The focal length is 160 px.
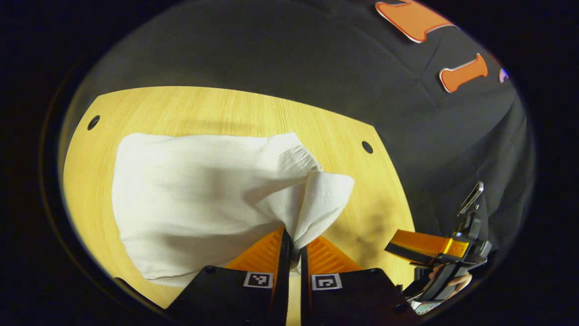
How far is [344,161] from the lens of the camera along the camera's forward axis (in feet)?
1.241

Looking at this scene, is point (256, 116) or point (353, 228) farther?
point (256, 116)

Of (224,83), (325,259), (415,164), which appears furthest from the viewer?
(415,164)

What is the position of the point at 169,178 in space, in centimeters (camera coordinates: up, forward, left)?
(-2.1, 16.7, 16.3)

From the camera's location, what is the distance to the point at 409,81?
1.014 ft

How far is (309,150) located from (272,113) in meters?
0.143

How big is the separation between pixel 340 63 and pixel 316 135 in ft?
0.735

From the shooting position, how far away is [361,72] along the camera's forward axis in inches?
12.45

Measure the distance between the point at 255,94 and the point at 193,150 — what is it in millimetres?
279

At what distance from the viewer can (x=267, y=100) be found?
0.400 meters

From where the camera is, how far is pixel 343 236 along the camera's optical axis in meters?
0.250

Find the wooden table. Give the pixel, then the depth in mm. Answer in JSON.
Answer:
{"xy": [218, 109], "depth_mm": 319}

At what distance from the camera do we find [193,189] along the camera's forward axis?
0.173 metres

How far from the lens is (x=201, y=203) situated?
16.7 centimetres

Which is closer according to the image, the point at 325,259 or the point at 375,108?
the point at 325,259

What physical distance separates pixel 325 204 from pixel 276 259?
0.058 meters

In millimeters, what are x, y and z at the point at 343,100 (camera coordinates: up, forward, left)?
(223, 436, -164)

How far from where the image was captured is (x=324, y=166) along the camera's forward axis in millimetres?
338

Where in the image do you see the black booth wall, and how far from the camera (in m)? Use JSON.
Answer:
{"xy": [328, 60], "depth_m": 0.289}
